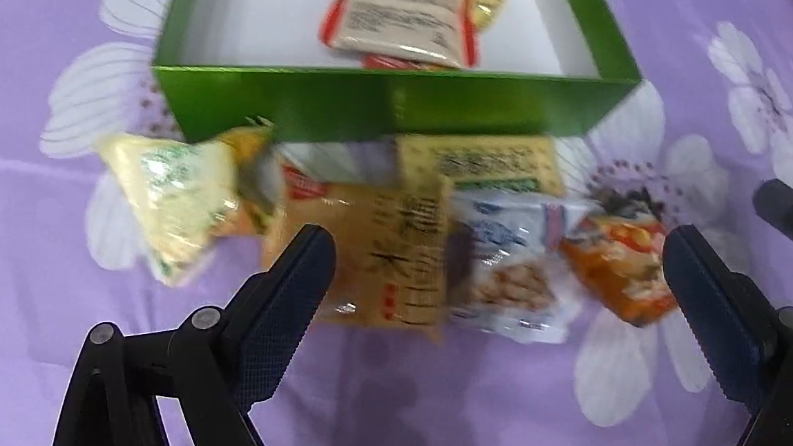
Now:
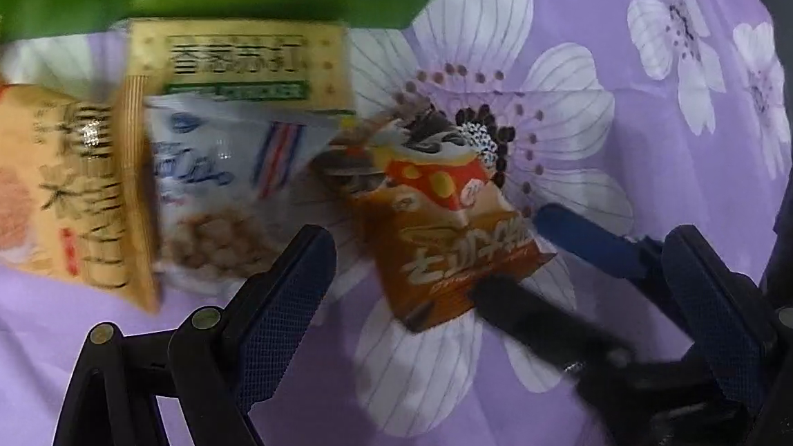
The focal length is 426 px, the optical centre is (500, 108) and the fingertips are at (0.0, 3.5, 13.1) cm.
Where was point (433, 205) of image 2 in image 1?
[635, 253]
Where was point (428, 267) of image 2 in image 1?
[639, 290]
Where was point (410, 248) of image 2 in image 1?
[625, 280]
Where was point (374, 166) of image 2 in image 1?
[599, 230]
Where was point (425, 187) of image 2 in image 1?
[630, 242]
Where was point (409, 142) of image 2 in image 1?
[612, 214]
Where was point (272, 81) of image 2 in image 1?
[515, 179]
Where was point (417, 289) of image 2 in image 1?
[635, 304]
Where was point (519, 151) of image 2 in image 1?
[669, 219]
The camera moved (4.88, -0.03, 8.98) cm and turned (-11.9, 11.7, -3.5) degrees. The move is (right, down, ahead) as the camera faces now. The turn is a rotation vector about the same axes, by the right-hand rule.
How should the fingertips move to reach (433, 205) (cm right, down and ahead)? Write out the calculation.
Match in image 1: (635, 253)
Lens distortion: too large to triangulate
Depth ≈ 14.8 cm
Right of the camera = (x - centre x) × depth / focal length = (433 - 500) × 14.8 / 426 = -2.3 cm
Down from the camera = (y - centre y) × depth / focal length = (205 - 108) × 14.8 / 426 = 3.4 cm
Offset = (right, down, depth) - fingertips = (-2.3, 3.4, 14.8) - (0.0, 3.5, 13.1) = (-2.3, -0.1, 1.7) cm
Between the fingers? no
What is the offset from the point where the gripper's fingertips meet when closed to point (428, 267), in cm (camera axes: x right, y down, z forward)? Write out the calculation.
Match in image 1: (639, 290)
Lens distortion: too large to triangulate
Depth ≈ 13.5 cm
Right of the camera ≈ -2.4 cm
Down from the camera ≈ 5.3 cm
Offset = (right, down, depth) - fingertips = (-2.4, 5.3, 13.5) - (0.0, 3.5, 13.1) = (-2.4, 1.8, 0.4) cm
Between the fingers? no
